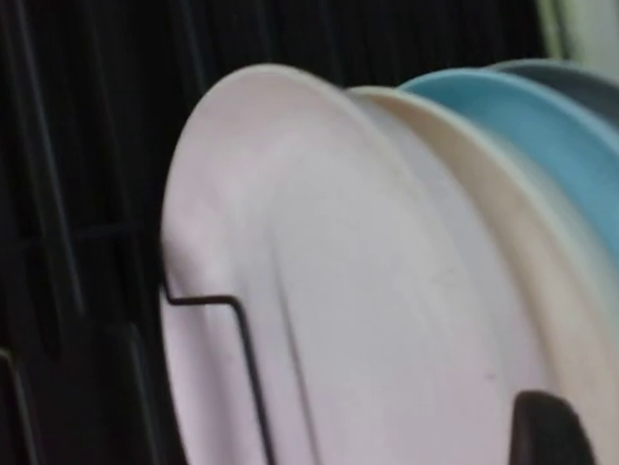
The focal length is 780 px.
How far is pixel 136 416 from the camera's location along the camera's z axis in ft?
1.048

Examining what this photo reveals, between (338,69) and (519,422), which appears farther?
(338,69)

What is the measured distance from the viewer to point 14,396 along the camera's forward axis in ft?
0.991

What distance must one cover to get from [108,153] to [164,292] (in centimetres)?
6.1

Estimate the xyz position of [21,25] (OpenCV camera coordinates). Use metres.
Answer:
(-0.111, -0.080, 0.312)

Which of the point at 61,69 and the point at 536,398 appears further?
the point at 61,69

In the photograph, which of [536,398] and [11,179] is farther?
[11,179]

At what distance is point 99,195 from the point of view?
31.9 cm

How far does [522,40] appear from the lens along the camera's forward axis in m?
0.402

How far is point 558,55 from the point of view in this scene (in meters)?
0.406

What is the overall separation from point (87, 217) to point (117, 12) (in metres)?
0.085

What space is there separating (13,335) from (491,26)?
0.870ft

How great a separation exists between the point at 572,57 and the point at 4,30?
270 millimetres

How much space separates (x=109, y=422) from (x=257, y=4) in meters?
0.188

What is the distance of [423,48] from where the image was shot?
1.257 feet

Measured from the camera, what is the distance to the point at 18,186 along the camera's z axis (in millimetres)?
308

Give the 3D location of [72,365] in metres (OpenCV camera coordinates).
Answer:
(-0.092, 0.052, 0.312)

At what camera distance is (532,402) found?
109 mm

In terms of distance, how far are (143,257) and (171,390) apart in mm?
55

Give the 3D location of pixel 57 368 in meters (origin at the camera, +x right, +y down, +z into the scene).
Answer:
(-0.096, 0.052, 0.310)

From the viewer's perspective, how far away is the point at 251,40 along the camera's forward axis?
34.9cm
